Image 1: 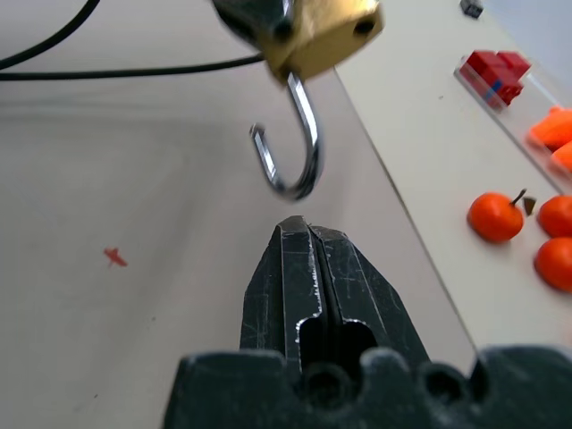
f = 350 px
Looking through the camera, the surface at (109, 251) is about 197 millimetres away.
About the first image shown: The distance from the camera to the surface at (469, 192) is 315 millimetres.
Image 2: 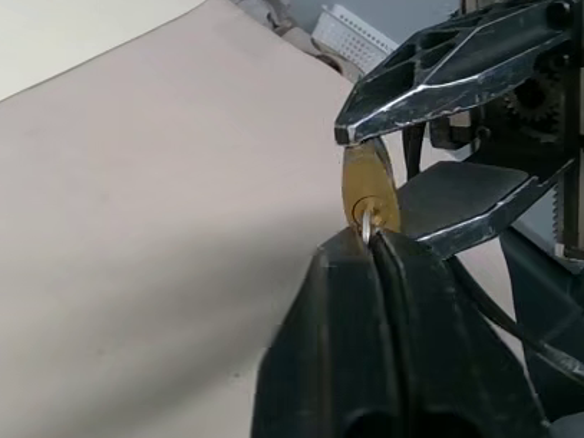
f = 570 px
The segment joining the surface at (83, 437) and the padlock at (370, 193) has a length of 163 millimetres.
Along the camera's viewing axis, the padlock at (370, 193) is 97 millimetres out.
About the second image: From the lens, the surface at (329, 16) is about 1152 millimetres away.
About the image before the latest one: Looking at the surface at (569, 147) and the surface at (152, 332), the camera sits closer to the surface at (152, 332).
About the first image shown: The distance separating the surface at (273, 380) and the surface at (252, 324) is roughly 15 millimetres.
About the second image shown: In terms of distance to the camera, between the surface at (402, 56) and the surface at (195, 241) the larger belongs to the surface at (195, 241).
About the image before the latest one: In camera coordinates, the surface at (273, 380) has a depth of 48 millimetres.
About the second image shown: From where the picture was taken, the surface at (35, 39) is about 381 millimetres away.
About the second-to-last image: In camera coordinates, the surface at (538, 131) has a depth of 389 millimetres.
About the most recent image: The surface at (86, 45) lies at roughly 414 millimetres from the camera.
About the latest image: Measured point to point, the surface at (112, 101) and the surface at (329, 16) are 864 millimetres apart.
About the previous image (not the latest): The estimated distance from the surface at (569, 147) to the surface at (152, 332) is 432 millimetres.
